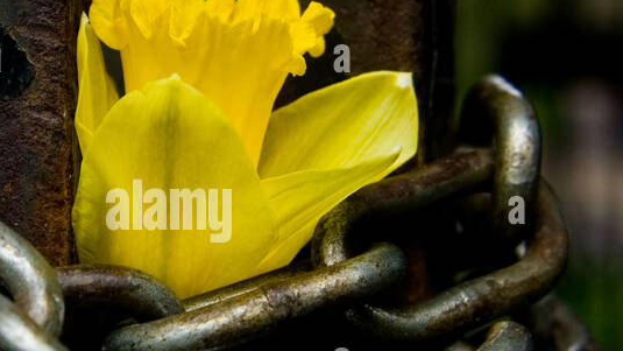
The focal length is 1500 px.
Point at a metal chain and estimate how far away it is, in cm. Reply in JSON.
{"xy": [139, 344], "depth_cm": 21.6}
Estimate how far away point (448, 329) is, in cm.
23.0
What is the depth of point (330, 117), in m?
0.242
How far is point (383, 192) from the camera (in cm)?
23.4
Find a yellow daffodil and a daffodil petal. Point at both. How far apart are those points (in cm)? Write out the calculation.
Yellow daffodil: pixel (219, 130), depth ≈ 22.2 cm
Daffodil petal: pixel (165, 166), depth ≈ 22.5 cm
Difference in the image plane ≈ 0.9 cm
Depth difference = 22.5 − 22.2 = 0.3 cm
Total distance = √(difference in the image plane² + depth difference²) = √(0.9² + 0.3²) = 0.9 cm
